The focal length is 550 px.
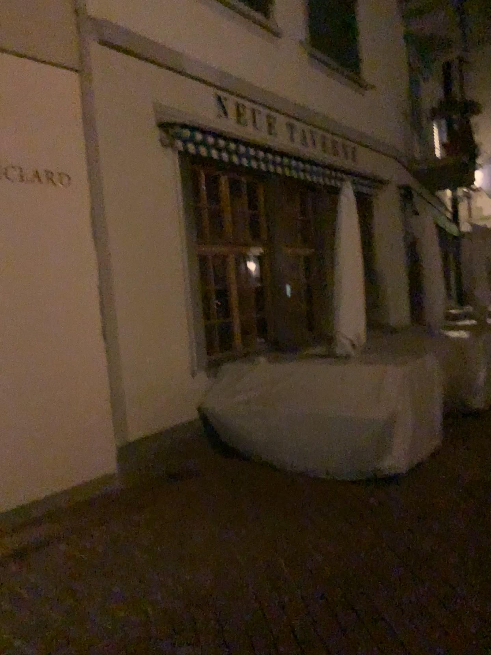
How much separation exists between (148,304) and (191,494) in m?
1.59

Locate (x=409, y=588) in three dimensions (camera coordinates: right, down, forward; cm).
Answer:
(85, 138, 282)

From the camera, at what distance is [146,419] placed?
15.1 ft

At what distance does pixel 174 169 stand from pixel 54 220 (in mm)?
1399

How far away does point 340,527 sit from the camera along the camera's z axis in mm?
3543

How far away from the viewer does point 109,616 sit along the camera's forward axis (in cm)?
262

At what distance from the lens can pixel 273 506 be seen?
391cm

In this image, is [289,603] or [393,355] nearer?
[289,603]

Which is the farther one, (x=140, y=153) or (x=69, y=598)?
(x=140, y=153)

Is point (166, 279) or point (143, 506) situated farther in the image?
point (166, 279)

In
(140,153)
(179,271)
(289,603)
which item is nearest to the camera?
(289,603)

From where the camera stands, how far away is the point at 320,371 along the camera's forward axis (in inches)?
180

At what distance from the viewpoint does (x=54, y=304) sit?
399 centimetres

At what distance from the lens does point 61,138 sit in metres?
4.06

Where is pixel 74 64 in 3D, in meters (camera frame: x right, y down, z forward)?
(-1.29, -1.94, 4.15)

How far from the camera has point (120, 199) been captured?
4.47m

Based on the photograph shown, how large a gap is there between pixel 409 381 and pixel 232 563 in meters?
2.01

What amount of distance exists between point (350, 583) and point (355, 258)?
8.77 ft

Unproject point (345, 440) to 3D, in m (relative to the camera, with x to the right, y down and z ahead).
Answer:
(0.76, 0.90, 4.13)

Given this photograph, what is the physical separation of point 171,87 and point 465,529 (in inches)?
168

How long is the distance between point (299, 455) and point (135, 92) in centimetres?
331

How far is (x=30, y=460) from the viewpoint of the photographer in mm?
3814

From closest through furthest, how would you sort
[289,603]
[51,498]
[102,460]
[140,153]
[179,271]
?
[289,603]
[51,498]
[102,460]
[140,153]
[179,271]
